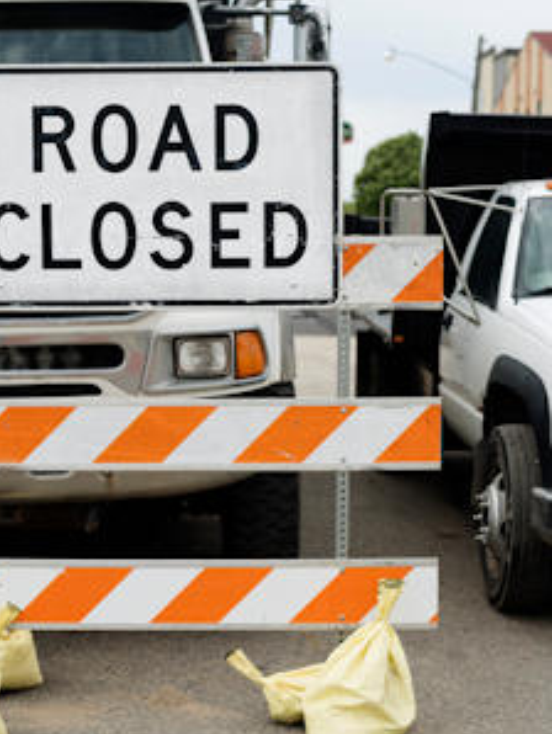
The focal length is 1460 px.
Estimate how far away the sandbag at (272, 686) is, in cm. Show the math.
Endpoints: (227, 656), (319, 673)
True size: about 30.4 cm
Apparent size = sqrt((319 - 227)^2 + (673 - 656)^2) = 94 px
Distance from the camera = focal length * true size / apparent size = 1460 * 30.4 / 94 = 472.2 cm
